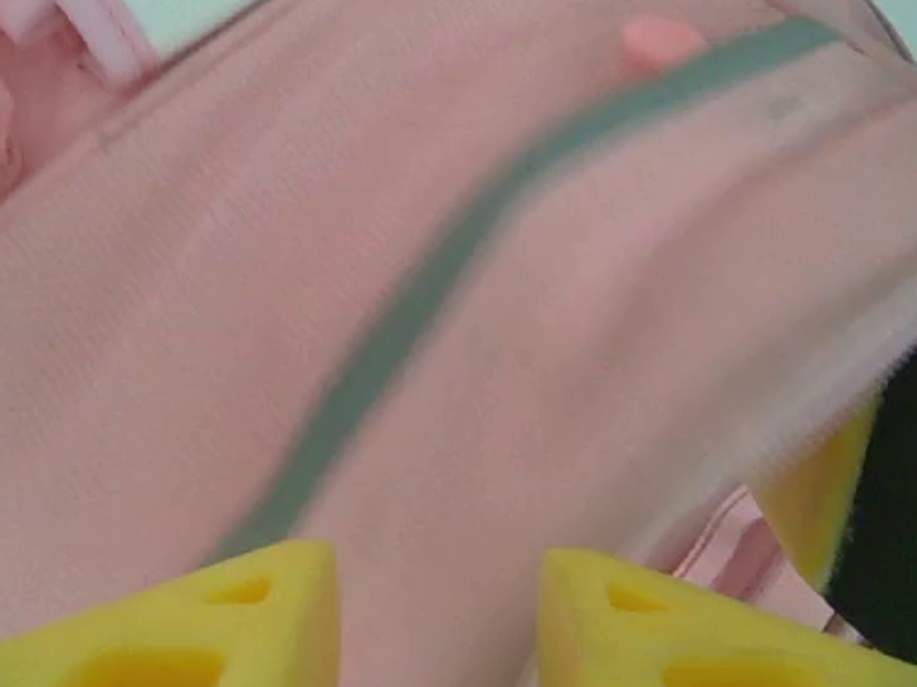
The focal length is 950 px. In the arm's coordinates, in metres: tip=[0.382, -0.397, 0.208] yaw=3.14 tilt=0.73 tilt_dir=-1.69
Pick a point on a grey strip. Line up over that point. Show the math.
Grey strip: pixel (269, 512)
Where the gripper would land: (395, 557)
Gap right in the picture ≈ -0.023 m
Gap up in the picture ≈ 0.008 m
Picture right, in the arm's axes = (cos(yaw), sin(yaw)) = (cos(3.14), sin(3.14)) = (-1.000, 0.002)
Picture up, in the arm's axes = (-sin(yaw), cos(yaw)) = (-0.002, -1.000)
Move = gap right × picture right + gap up × picture up = -0.023 × (-1.000, 0.002) + 0.008 × (-0.002, -1.000) = (0.023, -0.008) m
Target = tip + move = (0.382, -0.397) + (0.023, -0.008) = (0.405, -0.405) m
Length of the move = √(0.023² + (-0.008)²) = 0.024 m
Lined up to begin with (within 0.02 m)? 0.024 ≥ 0.02, so no
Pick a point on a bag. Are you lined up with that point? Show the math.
Bag: pixel (345, 98)
Where the gripper would land: (395, 557)
Gap right in the picture ≈ -0.012 m
Gap up in the picture ≈ 0.089 m
Picture right, in the arm's axes = (cos(yaw), sin(yaw)) = (cos(3.14), sin(3.14)) = (-1.000, 0.002)
Picture up, in the arm's axes = (-sin(yaw), cos(yaw)) = (-0.002, -1.000)
Move = gap right × picture right + gap up × picture up = -0.012 × (-1.000, 0.002) + 0.089 × (-0.002, -1.000) = (0.012, -0.089) m
Target = tip + move = (0.382, -0.397) + (0.012, -0.089) = (0.394, -0.486) m
Length of the move = √(0.012² + (-0.089)²) = 0.090 m
Lined up (within 0.02 m)? 0.090 ≥ 0.02, so no
